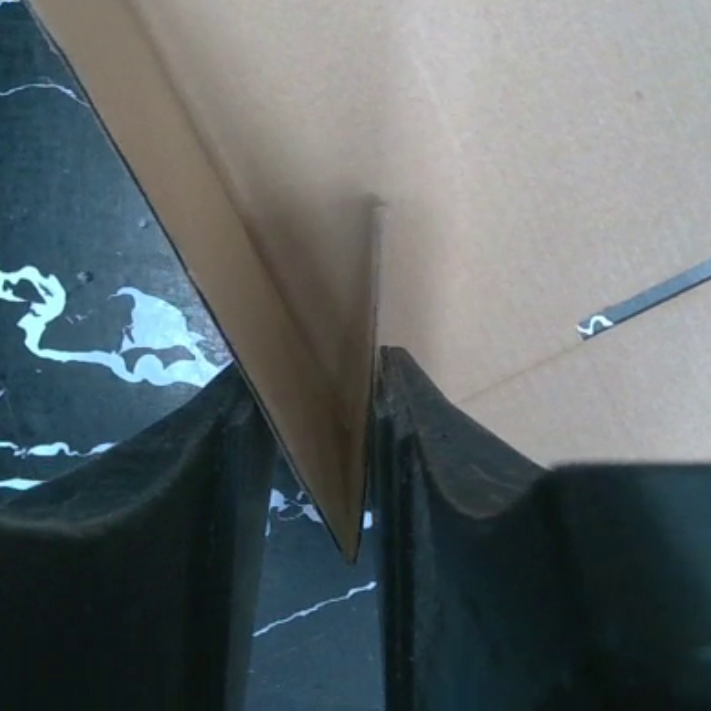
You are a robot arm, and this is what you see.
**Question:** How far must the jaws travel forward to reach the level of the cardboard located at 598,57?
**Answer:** That'd be 5.5 cm.

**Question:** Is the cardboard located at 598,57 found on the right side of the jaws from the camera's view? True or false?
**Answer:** True.

